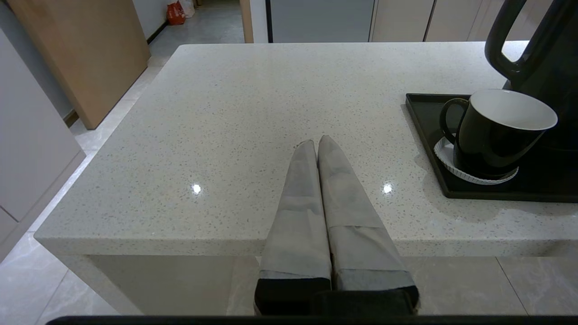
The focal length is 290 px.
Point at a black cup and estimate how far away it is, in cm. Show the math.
Pixel: (506, 120)
Edges: (454, 163), (519, 93)
Size in pixels = √((519 − 454)² + (163 − 93)²) = 96 px
Actual size ≈ 11.5 cm
Distance = focal length × actual size ÷ size in pixels = 290 × 11.5 ÷ 96 = 34.7 cm
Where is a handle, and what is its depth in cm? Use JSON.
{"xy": [456, 100], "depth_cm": 39.6}
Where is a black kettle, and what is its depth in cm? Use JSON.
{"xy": [540, 75], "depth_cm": 38.2}
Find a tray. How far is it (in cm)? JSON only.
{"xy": [544, 182], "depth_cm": 38.2}
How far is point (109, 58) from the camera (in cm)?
178.1
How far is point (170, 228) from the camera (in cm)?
34.0
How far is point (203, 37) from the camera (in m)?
2.688
